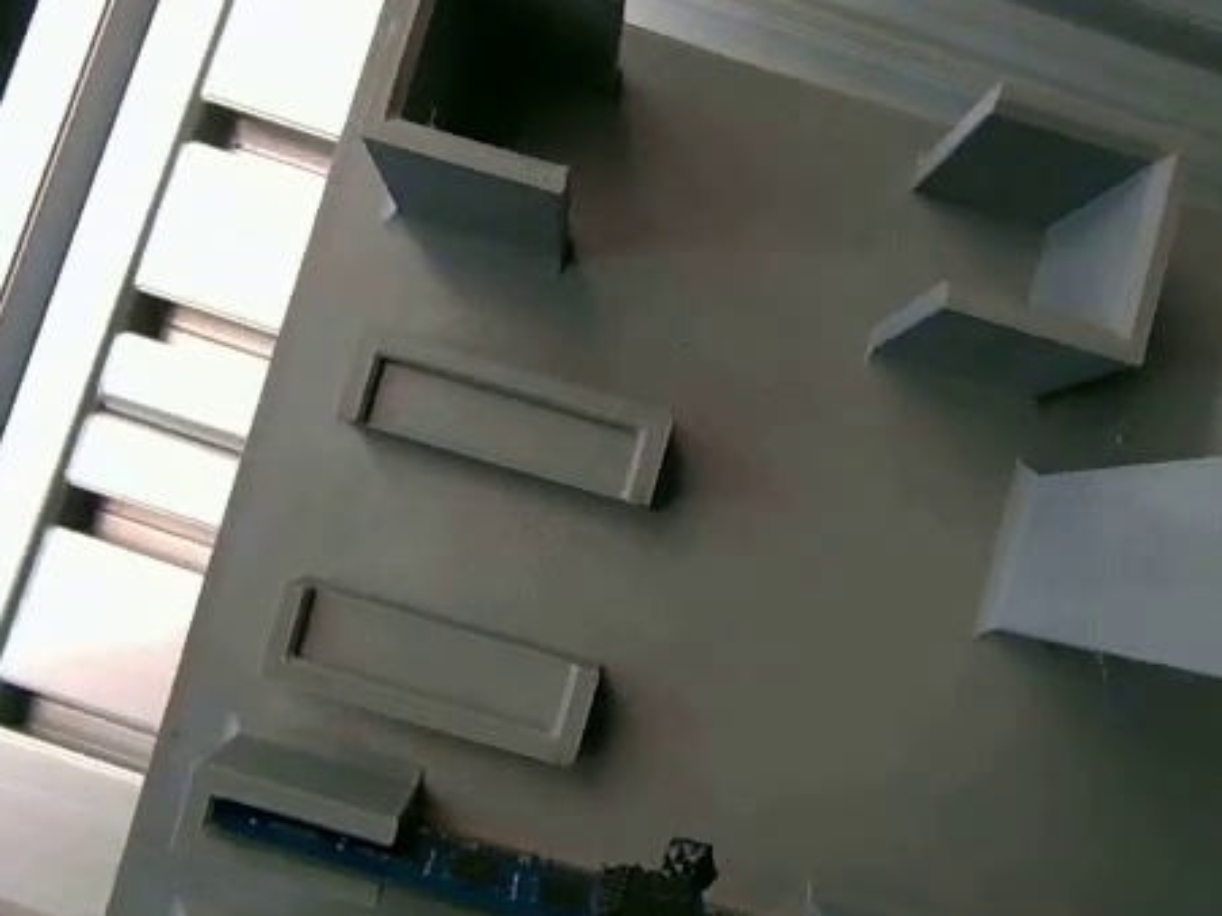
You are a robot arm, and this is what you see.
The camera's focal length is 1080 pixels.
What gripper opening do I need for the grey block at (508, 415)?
1.7 centimetres
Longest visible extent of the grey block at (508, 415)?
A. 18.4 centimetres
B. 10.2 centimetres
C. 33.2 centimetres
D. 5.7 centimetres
D. 5.7 centimetres
